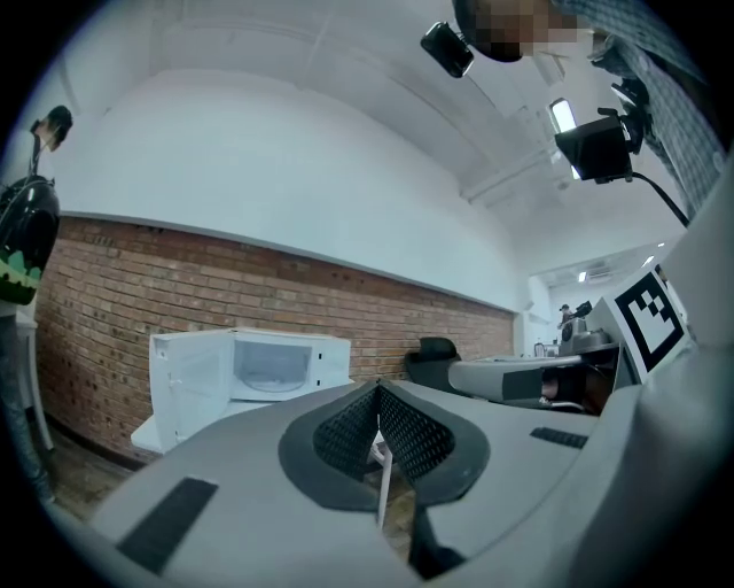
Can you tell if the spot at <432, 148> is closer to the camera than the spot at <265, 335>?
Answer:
No
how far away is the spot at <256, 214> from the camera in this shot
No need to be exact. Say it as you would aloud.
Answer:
Seventy-six centimetres
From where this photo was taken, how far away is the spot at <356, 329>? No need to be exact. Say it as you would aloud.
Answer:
One hundred ten centimetres
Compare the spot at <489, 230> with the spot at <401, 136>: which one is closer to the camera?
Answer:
The spot at <401, 136>
